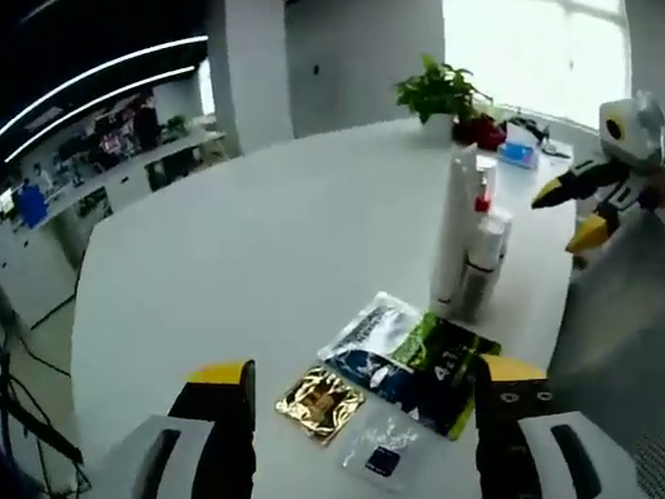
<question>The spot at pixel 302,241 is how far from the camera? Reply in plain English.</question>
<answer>Looks like 437 millimetres.</answer>
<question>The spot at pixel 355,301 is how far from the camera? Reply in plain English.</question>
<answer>Looks like 317 millimetres.</answer>
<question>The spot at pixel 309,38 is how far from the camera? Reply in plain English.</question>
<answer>Looks like 2554 millimetres.</answer>
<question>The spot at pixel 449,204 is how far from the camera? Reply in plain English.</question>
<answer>Looks like 195 millimetres.</answer>
